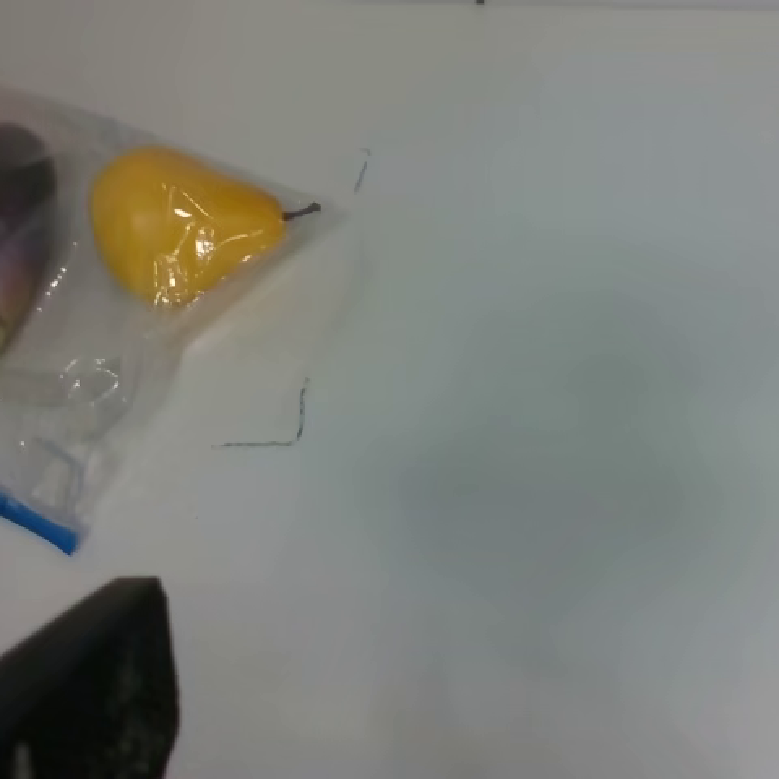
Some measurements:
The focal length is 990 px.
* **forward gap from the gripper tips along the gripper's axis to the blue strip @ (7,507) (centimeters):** 30
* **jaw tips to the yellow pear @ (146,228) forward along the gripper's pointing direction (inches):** 16
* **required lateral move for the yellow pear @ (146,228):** left
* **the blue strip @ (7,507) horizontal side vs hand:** left
